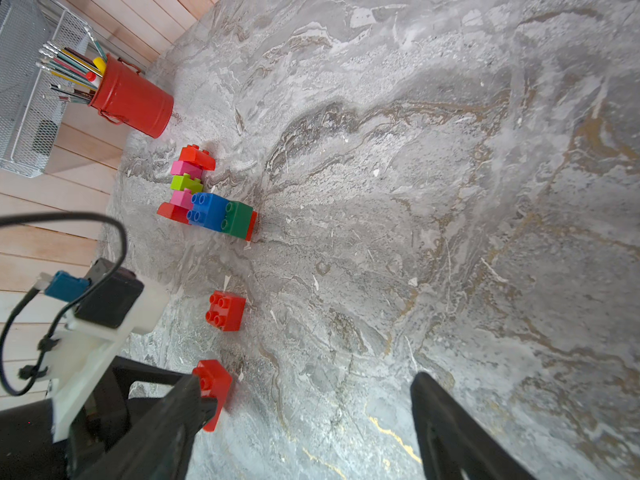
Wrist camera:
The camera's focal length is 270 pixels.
If you push the dark green brick at (236, 222) sideways from its left side, as seen from the camera, does it move toward the gripper or away from the gripper?
(a) toward the gripper
(b) away from the gripper
Answer:
(a) toward the gripper
Trimming one side off the image so that the blue brick at (207, 214) stays in, which side goes, the left or right?
(a) left
(b) right
Answer:
(b) right
Nudging the blue brick at (207, 214) sideways with fingers on its left side in the camera's view: away from the gripper or toward the gripper?
(a) toward the gripper
(b) away from the gripper
Answer:
(a) toward the gripper
